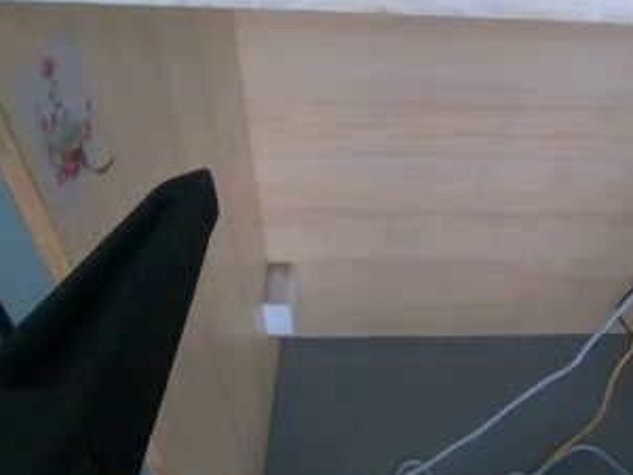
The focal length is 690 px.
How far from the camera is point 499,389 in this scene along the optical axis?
3.826ft

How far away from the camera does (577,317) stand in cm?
119.8

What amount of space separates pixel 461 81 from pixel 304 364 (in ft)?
1.94

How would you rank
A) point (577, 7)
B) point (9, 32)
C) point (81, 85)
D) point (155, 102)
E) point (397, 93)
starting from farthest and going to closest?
point (397, 93) > point (155, 102) > point (81, 85) > point (9, 32) > point (577, 7)

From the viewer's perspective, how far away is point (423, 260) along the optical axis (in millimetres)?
1101

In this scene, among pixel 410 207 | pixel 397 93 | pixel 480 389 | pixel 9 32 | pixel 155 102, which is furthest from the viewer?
pixel 480 389

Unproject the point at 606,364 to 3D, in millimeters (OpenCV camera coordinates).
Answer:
(518, 230, 1177)

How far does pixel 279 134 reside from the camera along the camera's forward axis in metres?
0.93

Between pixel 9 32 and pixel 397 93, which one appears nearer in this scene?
pixel 9 32

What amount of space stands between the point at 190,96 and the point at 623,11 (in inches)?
18.51

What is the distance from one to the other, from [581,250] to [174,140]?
0.73 meters

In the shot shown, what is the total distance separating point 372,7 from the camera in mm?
231

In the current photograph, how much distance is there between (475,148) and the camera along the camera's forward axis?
929 mm

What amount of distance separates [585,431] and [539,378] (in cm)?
11.6

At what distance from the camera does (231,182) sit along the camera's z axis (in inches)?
32.75

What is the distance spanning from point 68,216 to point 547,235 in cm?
82.1

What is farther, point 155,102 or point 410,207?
point 410,207

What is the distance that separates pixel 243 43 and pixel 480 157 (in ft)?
1.14

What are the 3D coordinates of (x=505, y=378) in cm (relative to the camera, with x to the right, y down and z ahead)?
(33.0, 24.9, 117.8)

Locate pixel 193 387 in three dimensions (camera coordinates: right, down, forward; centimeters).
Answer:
(-11.3, 14.3, 69.3)

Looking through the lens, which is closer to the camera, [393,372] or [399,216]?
[399,216]

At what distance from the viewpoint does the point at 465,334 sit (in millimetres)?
1241

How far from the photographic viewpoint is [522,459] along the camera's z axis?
3.599ft
